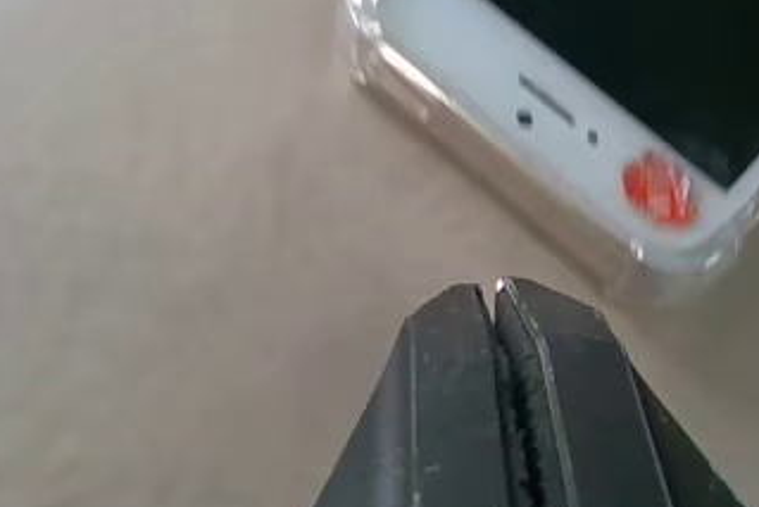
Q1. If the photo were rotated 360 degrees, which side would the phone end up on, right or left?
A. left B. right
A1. B. right

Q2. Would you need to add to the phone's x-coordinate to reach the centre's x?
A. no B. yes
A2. A. no

